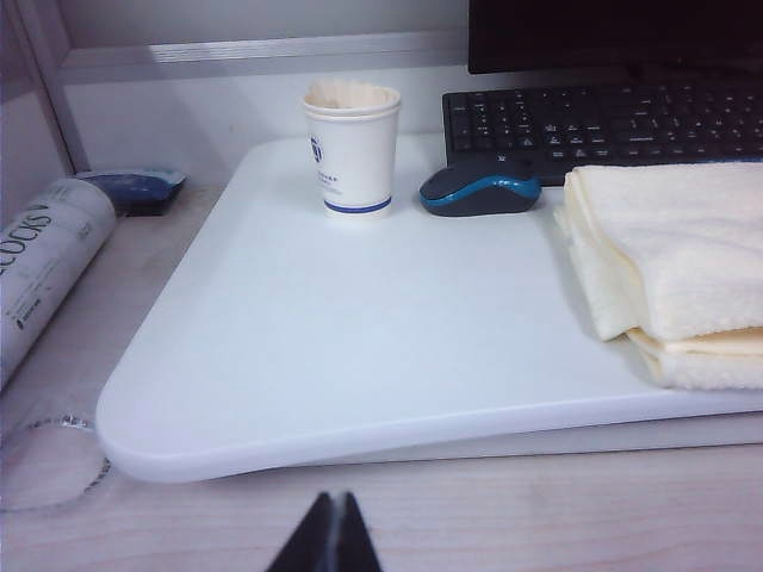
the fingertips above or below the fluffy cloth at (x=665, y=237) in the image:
below
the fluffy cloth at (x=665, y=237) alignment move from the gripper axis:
0.169 meters to the right, 0.051 meters down
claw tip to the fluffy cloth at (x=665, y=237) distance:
0.293 meters
